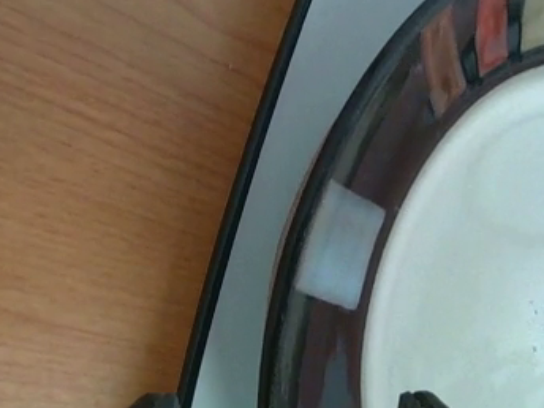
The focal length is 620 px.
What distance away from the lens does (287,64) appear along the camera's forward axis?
0.151 meters

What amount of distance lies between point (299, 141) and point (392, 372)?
0.204 feet

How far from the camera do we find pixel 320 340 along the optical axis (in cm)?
12.9

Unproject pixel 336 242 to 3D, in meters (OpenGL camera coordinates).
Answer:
(0.013, -0.008, -0.128)

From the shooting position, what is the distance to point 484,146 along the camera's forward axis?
0.543 feet

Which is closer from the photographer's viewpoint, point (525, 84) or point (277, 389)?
point (277, 389)

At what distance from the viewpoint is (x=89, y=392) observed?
14.9 cm

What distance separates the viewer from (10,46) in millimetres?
136

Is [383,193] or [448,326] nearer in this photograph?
[383,193]

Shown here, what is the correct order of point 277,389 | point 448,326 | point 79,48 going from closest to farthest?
point 277,389 → point 79,48 → point 448,326

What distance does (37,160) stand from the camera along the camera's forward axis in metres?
0.140

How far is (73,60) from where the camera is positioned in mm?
143

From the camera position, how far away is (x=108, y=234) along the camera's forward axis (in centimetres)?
14.9

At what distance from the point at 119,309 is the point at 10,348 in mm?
26

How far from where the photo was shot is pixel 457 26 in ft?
0.460

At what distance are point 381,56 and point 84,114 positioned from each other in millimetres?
69

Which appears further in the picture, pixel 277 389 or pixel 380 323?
pixel 380 323

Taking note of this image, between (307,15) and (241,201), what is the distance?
1.90 inches

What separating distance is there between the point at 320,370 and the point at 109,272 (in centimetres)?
5.6

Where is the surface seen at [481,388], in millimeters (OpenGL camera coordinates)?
(59, -52, -172)

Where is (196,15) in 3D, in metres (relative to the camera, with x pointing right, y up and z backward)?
(-0.019, 0.048, -0.158)

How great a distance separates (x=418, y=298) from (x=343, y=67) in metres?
0.062

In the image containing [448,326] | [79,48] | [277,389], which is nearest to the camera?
[277,389]
